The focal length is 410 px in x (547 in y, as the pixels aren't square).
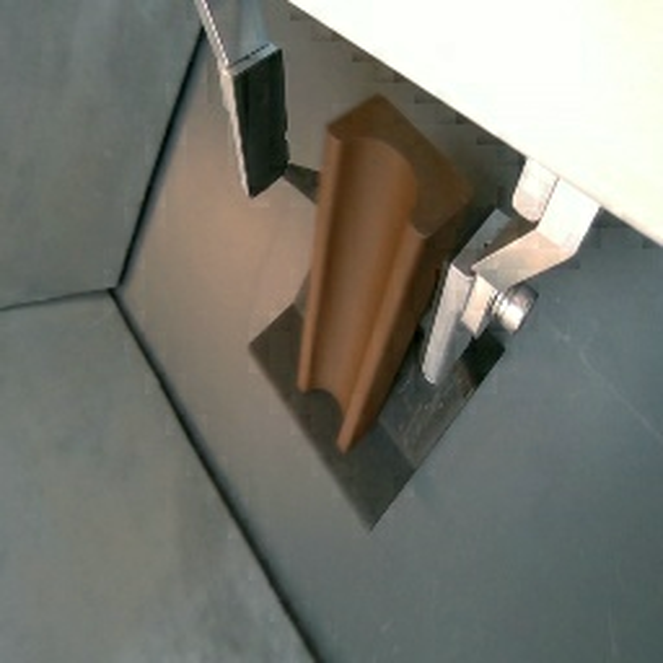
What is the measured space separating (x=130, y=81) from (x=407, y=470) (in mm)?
309

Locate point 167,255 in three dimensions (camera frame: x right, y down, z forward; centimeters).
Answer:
(-14.3, -5.2, 36.7)

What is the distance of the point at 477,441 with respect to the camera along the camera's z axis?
0.774 feet

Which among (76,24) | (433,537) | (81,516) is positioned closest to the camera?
(433,537)

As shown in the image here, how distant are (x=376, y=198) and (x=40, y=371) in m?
0.38

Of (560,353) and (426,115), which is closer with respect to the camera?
(560,353)

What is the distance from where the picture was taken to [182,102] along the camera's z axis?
337 millimetres

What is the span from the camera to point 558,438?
213 mm

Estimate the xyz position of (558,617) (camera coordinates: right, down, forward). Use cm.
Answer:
(12.9, 11.9, 22.1)

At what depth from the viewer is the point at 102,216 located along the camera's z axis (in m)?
0.37

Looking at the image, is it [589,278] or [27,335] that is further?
[27,335]

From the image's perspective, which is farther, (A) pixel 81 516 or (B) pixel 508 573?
(A) pixel 81 516

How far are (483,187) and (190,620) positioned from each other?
1.030ft

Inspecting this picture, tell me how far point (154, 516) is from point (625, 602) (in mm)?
328

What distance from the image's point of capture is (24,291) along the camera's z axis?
401 millimetres

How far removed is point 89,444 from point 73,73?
0.770 feet

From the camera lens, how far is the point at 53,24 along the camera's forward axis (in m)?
0.30

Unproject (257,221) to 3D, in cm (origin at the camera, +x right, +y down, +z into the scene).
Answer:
(-5.0, -6.3, 30.7)

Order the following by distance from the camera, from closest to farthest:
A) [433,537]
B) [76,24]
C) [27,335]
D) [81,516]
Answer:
1. [433,537]
2. [76,24]
3. [81,516]
4. [27,335]

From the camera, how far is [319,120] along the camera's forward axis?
0.890 feet

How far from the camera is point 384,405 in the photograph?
0.844 feet

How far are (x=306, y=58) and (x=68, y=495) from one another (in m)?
0.33

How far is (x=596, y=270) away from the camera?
198 millimetres
